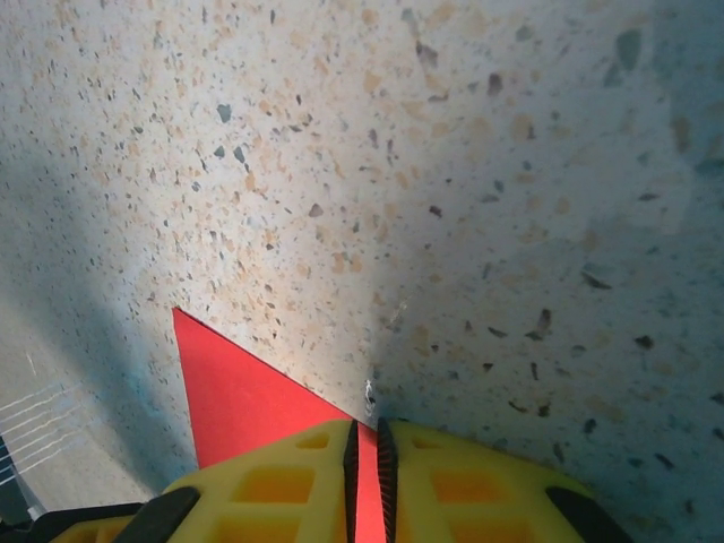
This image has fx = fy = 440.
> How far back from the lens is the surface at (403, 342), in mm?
81 millimeters, roughly.
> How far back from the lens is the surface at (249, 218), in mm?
97 millimeters, roughly.
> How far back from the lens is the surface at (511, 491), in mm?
63 millimeters, roughly.
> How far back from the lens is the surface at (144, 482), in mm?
223 millimeters, roughly.
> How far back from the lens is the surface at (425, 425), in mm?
84 millimeters, roughly.
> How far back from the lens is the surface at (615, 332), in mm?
57 millimeters, roughly.
